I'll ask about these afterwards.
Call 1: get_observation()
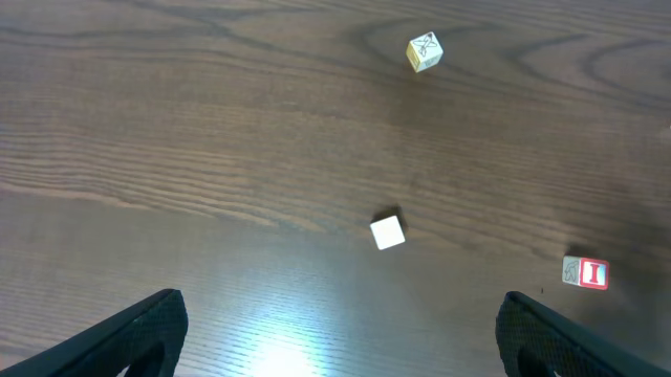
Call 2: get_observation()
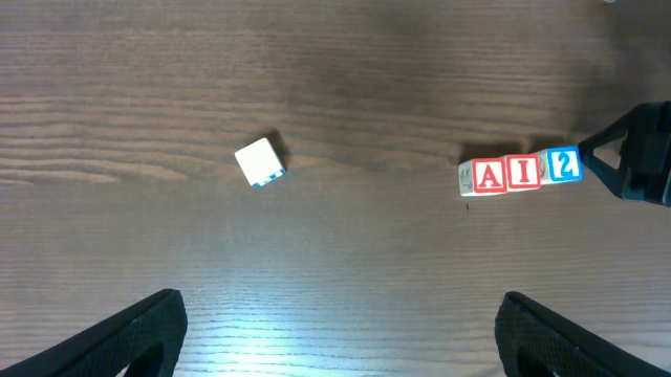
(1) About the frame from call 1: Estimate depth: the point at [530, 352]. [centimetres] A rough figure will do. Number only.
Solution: 8
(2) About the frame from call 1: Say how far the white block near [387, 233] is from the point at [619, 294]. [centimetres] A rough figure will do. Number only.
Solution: 28
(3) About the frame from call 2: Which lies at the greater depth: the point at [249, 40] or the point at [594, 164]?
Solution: point at [249, 40]
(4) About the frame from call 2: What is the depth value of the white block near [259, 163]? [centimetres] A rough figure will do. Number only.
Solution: 28
